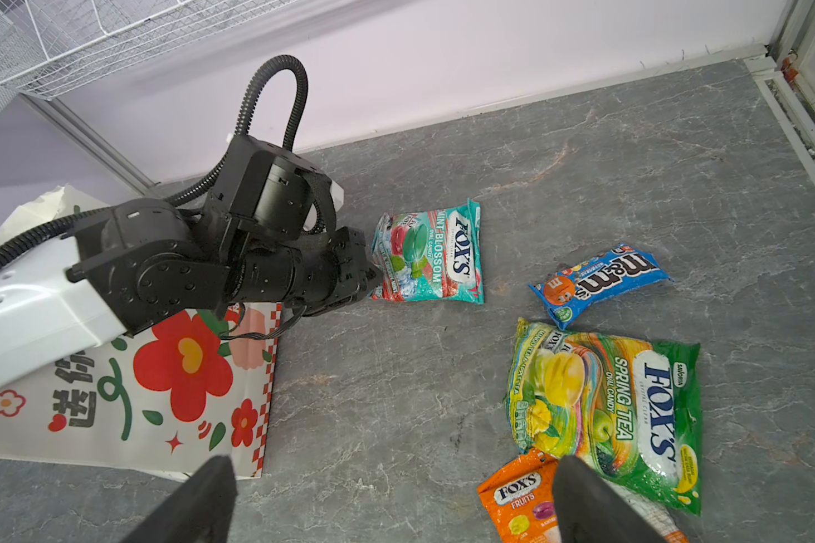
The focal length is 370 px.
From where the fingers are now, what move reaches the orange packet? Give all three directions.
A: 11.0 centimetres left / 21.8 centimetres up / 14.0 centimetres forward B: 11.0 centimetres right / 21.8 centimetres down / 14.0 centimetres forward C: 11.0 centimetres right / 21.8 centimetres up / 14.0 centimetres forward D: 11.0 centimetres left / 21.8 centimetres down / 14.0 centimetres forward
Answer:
B: 11.0 centimetres right / 21.8 centimetres down / 14.0 centimetres forward
